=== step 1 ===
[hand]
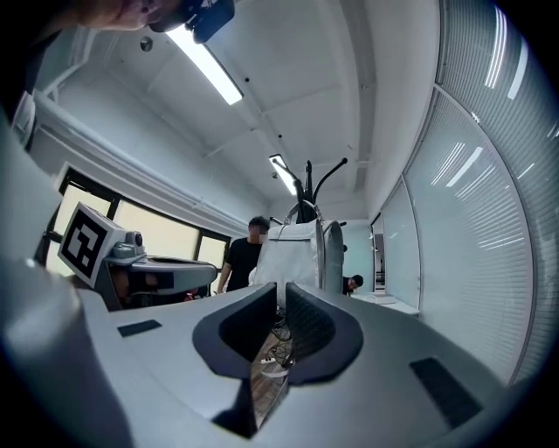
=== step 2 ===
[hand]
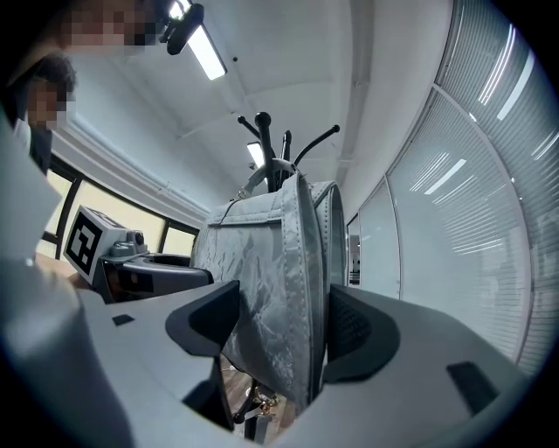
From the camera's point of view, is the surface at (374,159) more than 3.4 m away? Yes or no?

No.

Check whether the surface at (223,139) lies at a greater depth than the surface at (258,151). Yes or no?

Yes.

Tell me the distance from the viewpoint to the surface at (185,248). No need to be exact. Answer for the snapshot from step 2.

About 2.6 m.

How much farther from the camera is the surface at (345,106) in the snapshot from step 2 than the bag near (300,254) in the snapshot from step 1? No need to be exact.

1.2 m.

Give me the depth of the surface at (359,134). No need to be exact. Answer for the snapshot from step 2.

About 1.9 m.

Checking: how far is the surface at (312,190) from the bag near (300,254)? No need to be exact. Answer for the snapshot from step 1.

About 0.3 m.

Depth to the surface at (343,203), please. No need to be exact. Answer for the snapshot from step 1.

About 3.5 m.

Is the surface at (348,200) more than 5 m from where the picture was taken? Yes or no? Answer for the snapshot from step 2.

No.

